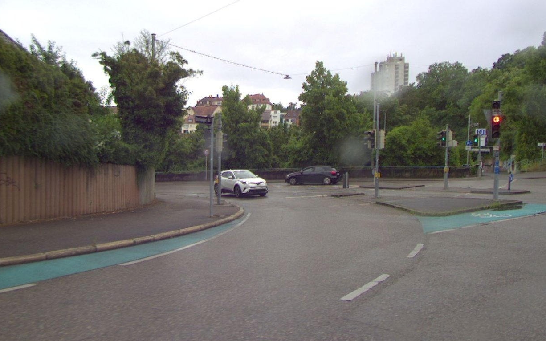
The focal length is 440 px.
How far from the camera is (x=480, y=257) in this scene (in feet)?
24.3

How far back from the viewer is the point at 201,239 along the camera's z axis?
9.30 metres

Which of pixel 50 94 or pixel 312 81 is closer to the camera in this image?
pixel 50 94

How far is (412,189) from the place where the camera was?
23.7m

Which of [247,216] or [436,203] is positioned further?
[436,203]

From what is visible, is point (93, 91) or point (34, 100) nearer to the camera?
point (34, 100)

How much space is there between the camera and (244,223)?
12.0m

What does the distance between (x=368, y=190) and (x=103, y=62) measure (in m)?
14.9

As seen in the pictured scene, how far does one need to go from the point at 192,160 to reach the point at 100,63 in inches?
1248

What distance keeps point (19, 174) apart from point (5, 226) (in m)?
1.49

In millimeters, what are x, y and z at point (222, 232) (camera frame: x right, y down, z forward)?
(-1193, 1399, 10209)

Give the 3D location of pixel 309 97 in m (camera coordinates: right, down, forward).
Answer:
(3.12, -6.35, 40.00)

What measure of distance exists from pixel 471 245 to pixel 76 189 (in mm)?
10102

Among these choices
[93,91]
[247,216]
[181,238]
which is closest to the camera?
[181,238]

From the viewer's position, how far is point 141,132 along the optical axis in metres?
16.3

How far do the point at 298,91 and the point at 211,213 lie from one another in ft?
96.3

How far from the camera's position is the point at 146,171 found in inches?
657

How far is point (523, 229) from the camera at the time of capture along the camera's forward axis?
34.7 ft

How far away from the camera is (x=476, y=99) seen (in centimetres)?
7539

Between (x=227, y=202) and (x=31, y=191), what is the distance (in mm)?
9667

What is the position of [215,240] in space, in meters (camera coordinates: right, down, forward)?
(-1.23, 1.40, 9.15)

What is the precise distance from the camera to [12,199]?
10.0 m

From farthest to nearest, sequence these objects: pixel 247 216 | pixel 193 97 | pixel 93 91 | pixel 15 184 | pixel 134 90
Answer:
pixel 93 91 → pixel 134 90 → pixel 247 216 → pixel 193 97 → pixel 15 184
